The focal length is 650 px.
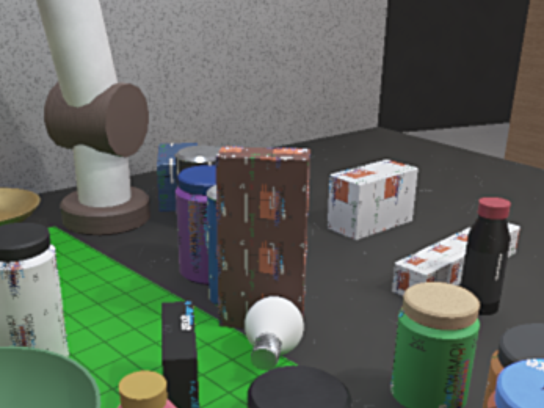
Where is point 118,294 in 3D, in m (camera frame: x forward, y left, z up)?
(0.752, 0.181, -0.106)

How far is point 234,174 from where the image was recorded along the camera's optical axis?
62.8 centimetres

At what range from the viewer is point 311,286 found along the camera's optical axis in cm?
78.3

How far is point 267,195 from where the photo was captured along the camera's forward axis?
0.631m

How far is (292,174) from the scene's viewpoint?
0.622m

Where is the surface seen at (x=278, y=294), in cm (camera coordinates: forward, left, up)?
(66.6, -0.6, -9.2)

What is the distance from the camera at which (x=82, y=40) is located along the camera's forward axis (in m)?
0.833

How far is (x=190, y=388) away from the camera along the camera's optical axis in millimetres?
511

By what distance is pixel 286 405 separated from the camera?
510 mm

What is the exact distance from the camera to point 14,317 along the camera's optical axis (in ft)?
1.830

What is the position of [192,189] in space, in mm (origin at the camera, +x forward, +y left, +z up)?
(741, 91, 17)

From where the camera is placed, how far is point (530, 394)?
1.288 ft
